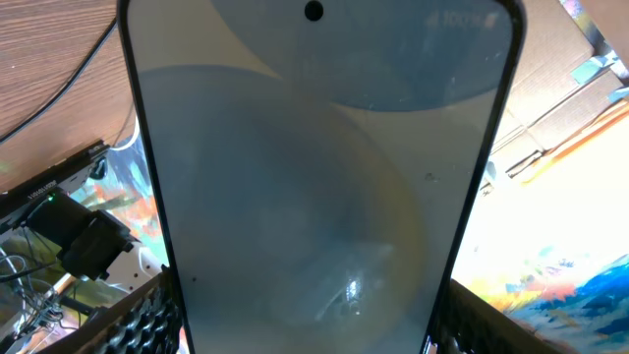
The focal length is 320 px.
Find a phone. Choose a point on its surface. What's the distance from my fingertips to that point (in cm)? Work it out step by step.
Where the fingertips would meet: at (312, 290), depth ≈ 9.5 cm
Phone: at (319, 103), depth ≈ 6.6 cm
Forward = object depth - fingertip depth = 6.6 - 9.5 = -2.9 cm
Right of the fingertips ≈ 0.2 cm
Down from the fingertips ≈ -4.9 cm
Straight-line distance = √(forward² + right² + down²) = √((-2.9)² + 0.2² + (-4.9)²) = 5.7 cm
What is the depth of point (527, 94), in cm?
80.7
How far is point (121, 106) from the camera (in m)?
0.545
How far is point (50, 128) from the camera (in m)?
0.404
